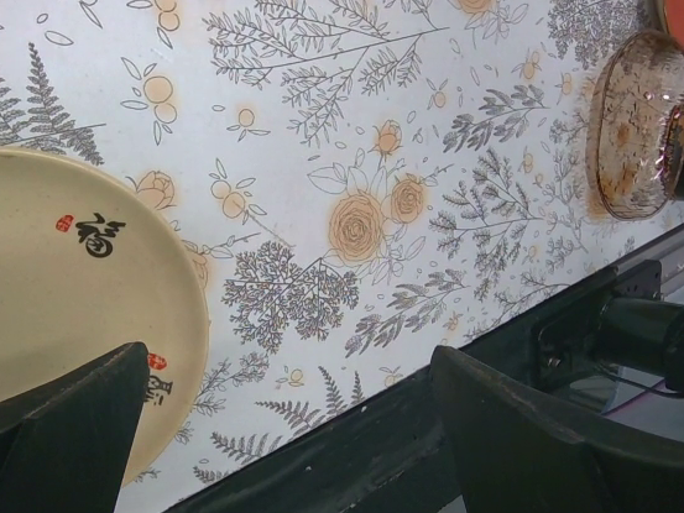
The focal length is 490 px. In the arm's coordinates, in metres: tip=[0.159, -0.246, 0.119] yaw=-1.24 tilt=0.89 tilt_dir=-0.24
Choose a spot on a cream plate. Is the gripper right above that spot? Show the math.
Cream plate: pixel (40, 263)
Where the gripper would land: (185, 311)
Offset right in the image: about -0.056 m
Offset up in the image: about 0.024 m
Image right, in the arm's axes = (cos(yaw), sin(yaw)) = (cos(-1.24), sin(-1.24)) = (0.325, -0.946)
Image up, in the arm's axes = (-sin(yaw), cos(yaw)) = (0.946, 0.325)
Move = offset right * image right + offset up * image up = -0.056 * (0.325, -0.946) + 0.024 * (0.946, 0.325) = (0.005, 0.061) m
New position = tip + move = (0.159, -0.246) + (0.005, 0.061) = (0.164, -0.185) m
Distance to move = sqrt(0.005^2 + 0.061^2) = 0.061 m
Lined up (within 0.02 m)? 0.061 >= 0.02, so no
